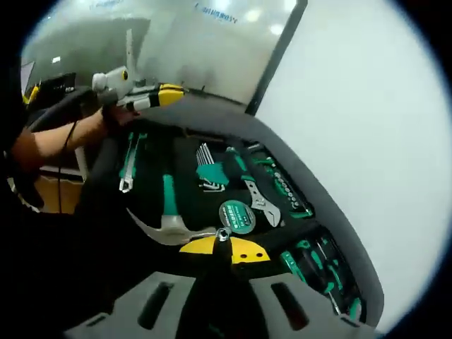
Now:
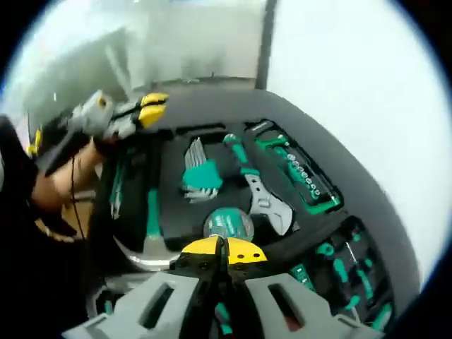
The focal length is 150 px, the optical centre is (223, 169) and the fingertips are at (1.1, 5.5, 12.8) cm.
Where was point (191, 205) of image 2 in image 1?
[205, 193]
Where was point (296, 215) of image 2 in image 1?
[283, 216]
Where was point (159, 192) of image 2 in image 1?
[175, 177]
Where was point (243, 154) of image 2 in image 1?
[242, 164]
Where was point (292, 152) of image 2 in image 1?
[278, 171]
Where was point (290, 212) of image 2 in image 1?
[279, 213]
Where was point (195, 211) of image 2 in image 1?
[209, 199]
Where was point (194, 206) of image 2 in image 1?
[208, 194]
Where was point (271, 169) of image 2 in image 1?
[263, 180]
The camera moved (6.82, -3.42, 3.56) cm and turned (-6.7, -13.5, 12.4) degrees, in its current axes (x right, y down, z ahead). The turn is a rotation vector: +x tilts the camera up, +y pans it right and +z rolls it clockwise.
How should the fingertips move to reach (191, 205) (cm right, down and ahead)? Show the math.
Match in image 1: (205, 193)
Lens distortion: small
Corrected for the turn = (205, 193) rotated by (6.7, 13.5, -12.4) degrees = (244, 175)
Disparity in x = 244 − 191 = 53 px
Pixels from centre = 244 − 223 = 21 px
Depth = (focal length × move right − pixels from centre × move ahead) ÷ disparity = (150 × 6.82 − 21 × 3.56) ÷ 53 = (1023 − 74.76) ÷ 53 = 948.24 ÷ 53 = 17.9 cm
Right of the camera ≈ -4.0 cm
Down from the camera ≈ 4.4 cm
From the fingertips = (right, down, depth) − fingertips = (-4.0, 4.4, 17.9) − (1.1, 5.5, 12.8) = (-5.1, -1.1, 5.1) cm
Is that point where the fingertips would close? no
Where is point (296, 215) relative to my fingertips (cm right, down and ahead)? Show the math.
Match in image 1: (283, 216)
Lens distortion: large, but it has little effect on this depth
Corrected for the turn = (283, 216) rotated by (6.7, 13.5, -12.4) degrees = (335, 183)
Disparity in x = 335 − 296 = 39 px
Pixels from centre = 335 − 223 = 112 px
Depth = (focal length × move right − pixels from centre × move ahead) ÷ disparity = (150 × 6.82 − 112 × 3.56) ÷ 39 = (1023 − 398.72) ÷ 39 = 624.28 ÷ 39 = 16.0 cm
Right of the camera ≈ 8.9 cm
Down from the camera ≈ 5.6 cm
From the fingertips = (right, down, depth) − fingertips = (8.9, 5.6, 16.0) − (1.1, 5.5, 12.8) = (7.8, 0.1, 3.2) cm
Is that point where the fingertips would close? no
